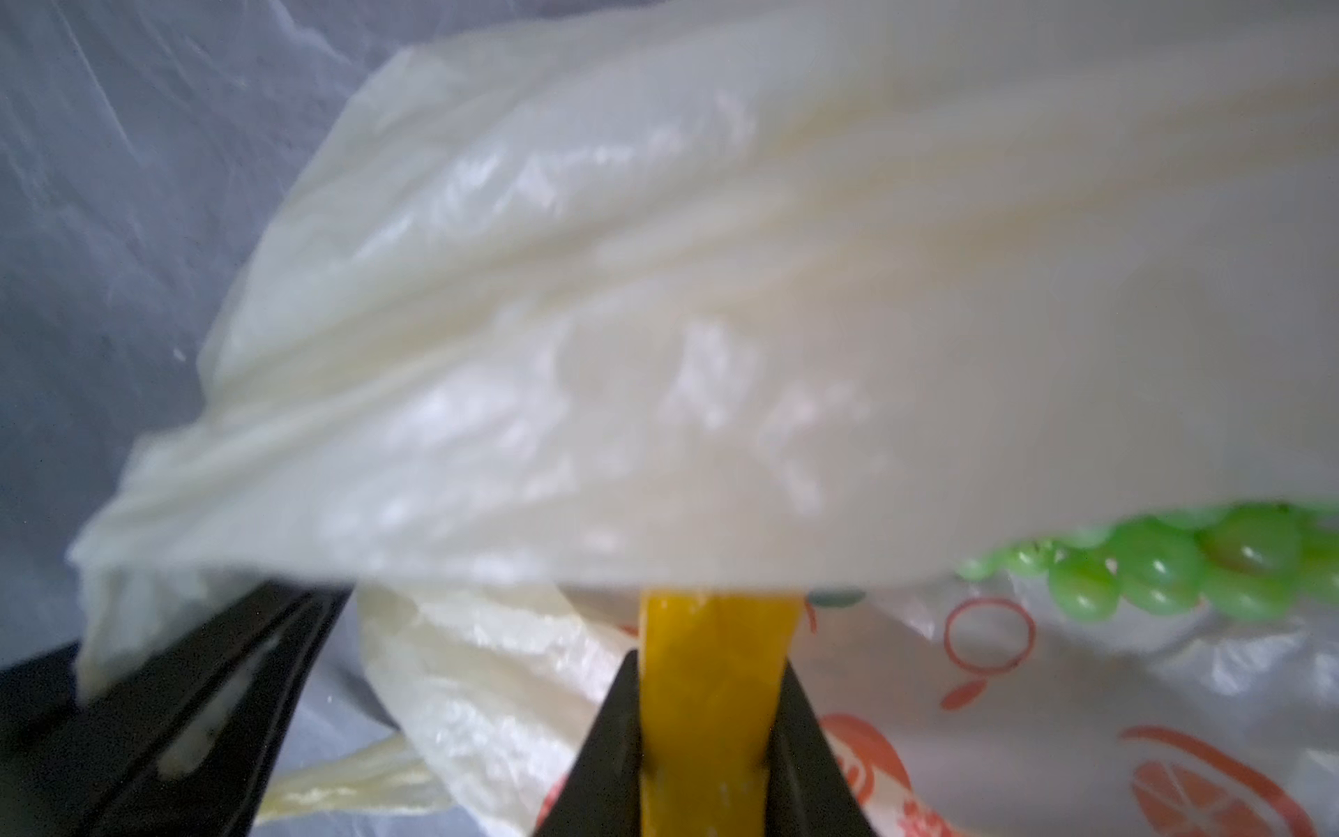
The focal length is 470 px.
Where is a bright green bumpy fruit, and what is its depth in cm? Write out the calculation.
Location: (1085, 591)
Edges: (1061, 560), (1107, 617)
Apparent size = sqrt((1107 - 1061)^2 + (617 - 560)^2) = 73 px
Actual size ≈ 2.4 cm
Depth = focal length * actual size / apparent size = 470 * 2.4 / 73 = 15.5 cm
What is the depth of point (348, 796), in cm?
19.5
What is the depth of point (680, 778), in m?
0.072
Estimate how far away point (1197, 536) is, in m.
0.131
